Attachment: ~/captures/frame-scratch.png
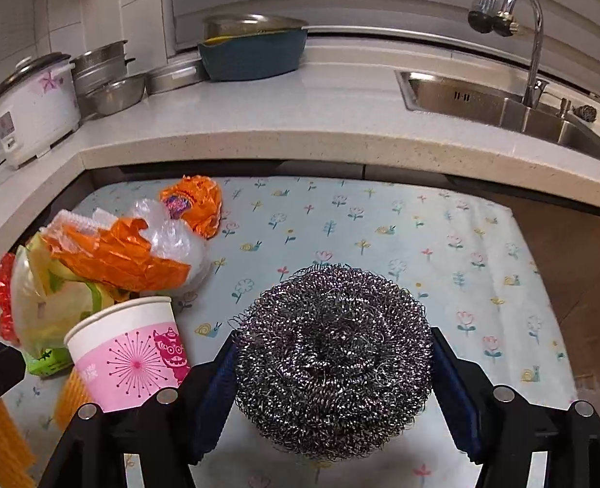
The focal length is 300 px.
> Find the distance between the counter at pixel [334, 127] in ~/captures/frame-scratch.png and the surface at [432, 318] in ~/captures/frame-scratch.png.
24.7 cm
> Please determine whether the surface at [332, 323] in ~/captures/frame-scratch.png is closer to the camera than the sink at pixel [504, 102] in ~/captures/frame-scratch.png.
Yes
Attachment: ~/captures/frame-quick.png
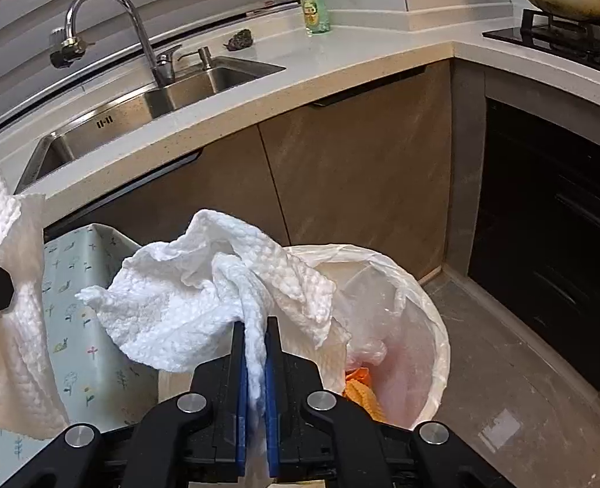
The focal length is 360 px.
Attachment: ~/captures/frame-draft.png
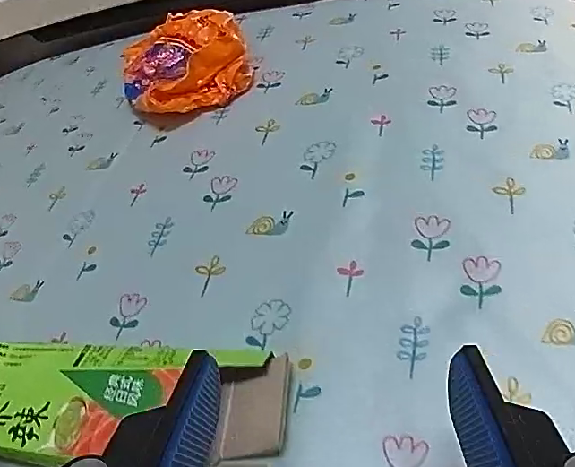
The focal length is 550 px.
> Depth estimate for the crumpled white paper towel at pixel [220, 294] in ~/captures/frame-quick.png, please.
12.9 cm
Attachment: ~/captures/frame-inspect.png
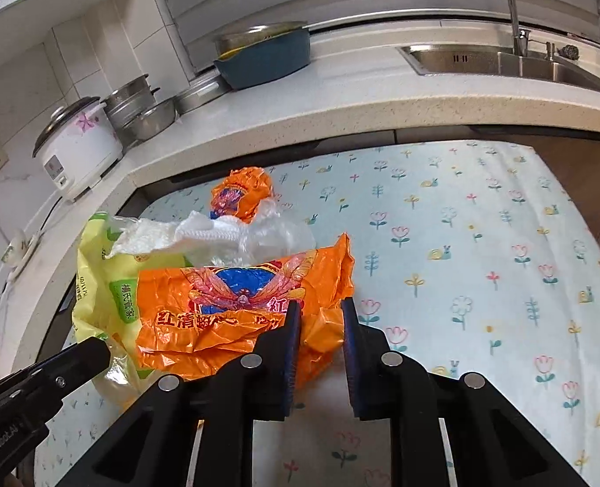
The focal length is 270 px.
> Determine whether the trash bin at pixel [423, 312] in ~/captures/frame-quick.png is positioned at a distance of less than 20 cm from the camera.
No
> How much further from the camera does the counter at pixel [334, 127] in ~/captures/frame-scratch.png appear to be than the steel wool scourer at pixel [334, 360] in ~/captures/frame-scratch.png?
25.0 cm
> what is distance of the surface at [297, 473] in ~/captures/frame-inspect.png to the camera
12.2 cm
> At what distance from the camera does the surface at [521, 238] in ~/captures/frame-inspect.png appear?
17.5 cm
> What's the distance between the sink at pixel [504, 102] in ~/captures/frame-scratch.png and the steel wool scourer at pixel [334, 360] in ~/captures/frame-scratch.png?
87.0 cm
